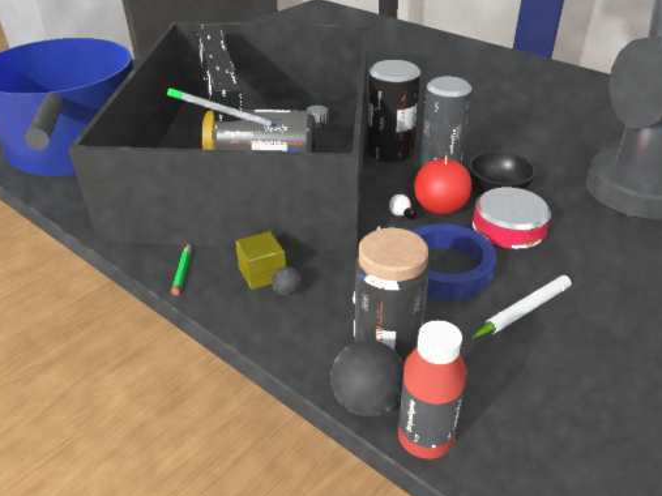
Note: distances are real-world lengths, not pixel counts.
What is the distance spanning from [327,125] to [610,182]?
410 mm

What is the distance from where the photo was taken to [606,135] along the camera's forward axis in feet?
3.01

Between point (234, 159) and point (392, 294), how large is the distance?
23.9cm

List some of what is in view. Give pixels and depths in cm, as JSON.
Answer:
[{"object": "cube", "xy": [260, 259], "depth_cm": 63.1}, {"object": "can", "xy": [392, 110], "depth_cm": 80.8}, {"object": "pot", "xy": [47, 76], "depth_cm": 94.2}]

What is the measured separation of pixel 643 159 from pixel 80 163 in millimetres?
638

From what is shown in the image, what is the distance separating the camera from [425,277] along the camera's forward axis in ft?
1.69

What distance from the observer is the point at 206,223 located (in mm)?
695

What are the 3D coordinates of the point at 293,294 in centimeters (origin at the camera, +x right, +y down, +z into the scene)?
(-3.9, 4.8, 63.7)

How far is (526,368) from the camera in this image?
559 mm

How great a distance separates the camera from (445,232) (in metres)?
0.69

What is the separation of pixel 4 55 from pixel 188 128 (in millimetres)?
264

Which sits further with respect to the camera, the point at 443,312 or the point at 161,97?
the point at 161,97

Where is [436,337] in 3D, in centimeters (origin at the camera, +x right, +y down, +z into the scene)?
(7.5, 6.3, 43.1)

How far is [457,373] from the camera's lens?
438 millimetres

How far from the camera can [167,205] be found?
68.3 centimetres

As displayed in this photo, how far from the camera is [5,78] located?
35.29 inches
